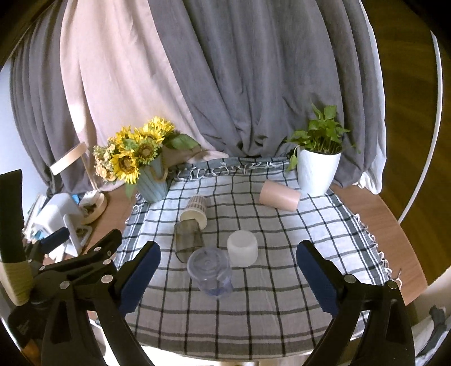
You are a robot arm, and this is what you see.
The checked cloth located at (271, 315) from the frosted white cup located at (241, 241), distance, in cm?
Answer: approximately 16.3 cm
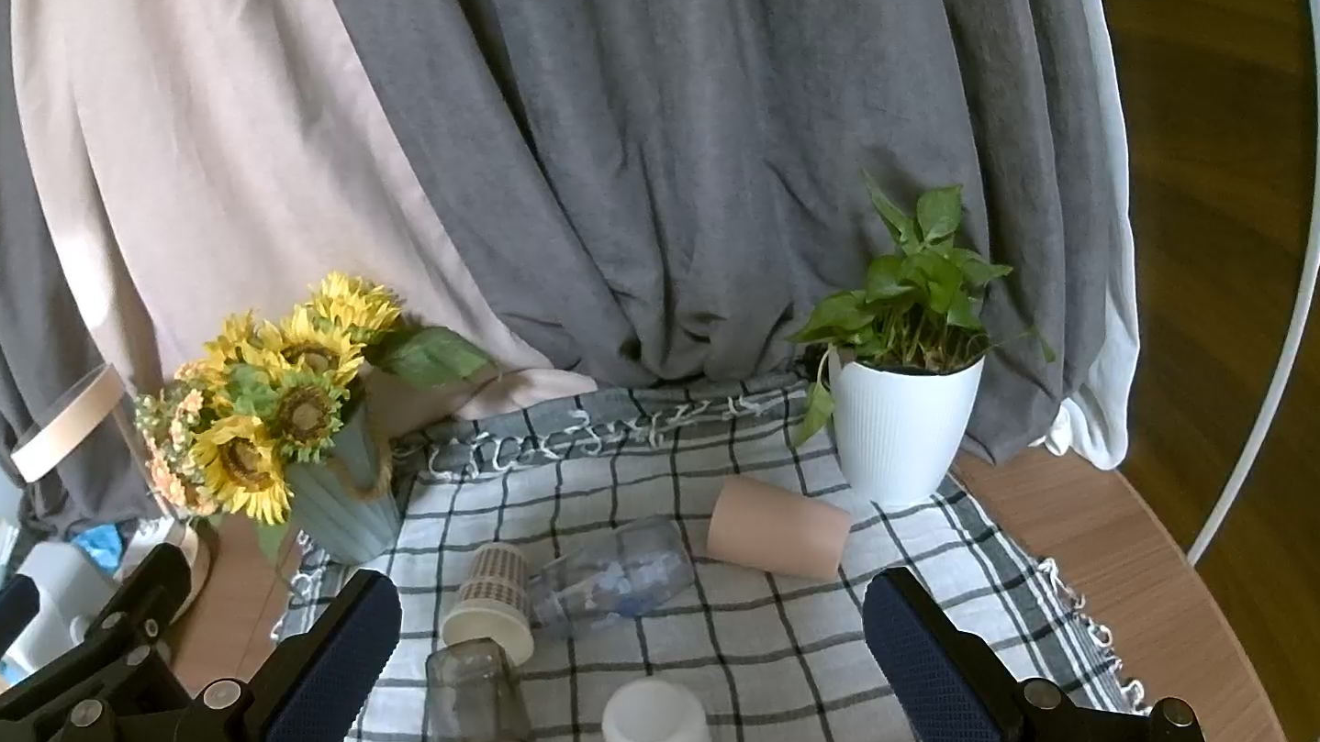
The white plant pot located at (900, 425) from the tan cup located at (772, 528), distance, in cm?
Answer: approximately 13.1 cm
